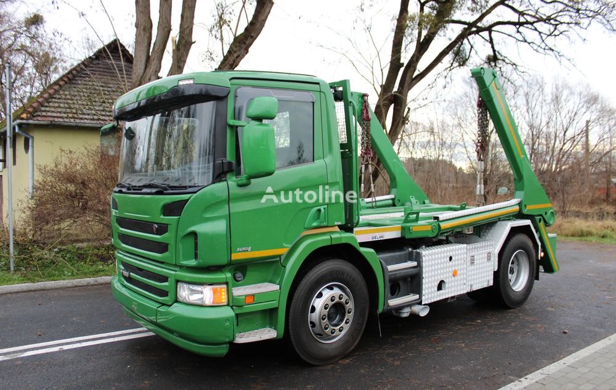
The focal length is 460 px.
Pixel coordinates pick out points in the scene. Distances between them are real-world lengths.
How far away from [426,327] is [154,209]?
3.66 meters

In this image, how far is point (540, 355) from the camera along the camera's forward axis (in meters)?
4.72

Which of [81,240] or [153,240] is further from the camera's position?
[81,240]

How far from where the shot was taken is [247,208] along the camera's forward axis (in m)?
3.87

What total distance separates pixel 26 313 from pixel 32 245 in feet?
11.4

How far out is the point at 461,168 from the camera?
23.5 metres

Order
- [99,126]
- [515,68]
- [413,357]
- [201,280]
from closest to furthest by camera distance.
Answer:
[201,280] → [413,357] → [99,126] → [515,68]

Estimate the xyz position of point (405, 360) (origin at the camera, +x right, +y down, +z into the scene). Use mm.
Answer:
(973, 1659, 4594)

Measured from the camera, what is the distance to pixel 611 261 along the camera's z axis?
1078 cm

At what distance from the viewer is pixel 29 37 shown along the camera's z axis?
16.0 metres

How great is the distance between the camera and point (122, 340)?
5.13 metres

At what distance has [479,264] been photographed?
5.91 meters

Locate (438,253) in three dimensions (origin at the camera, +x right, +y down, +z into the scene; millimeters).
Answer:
(1533, 689, 5363)

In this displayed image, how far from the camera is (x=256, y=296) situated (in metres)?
3.85

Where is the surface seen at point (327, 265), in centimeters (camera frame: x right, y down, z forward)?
(18, 67, 436)

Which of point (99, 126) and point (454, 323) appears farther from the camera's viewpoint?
point (99, 126)

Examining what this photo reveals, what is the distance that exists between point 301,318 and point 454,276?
7.59 ft

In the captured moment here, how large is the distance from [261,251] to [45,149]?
1178cm

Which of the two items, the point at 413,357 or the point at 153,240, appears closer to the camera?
the point at 153,240

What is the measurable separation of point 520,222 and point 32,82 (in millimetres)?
25004

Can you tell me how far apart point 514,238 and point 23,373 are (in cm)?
610

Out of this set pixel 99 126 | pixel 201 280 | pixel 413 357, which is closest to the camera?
pixel 201 280

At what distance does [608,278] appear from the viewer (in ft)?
28.6
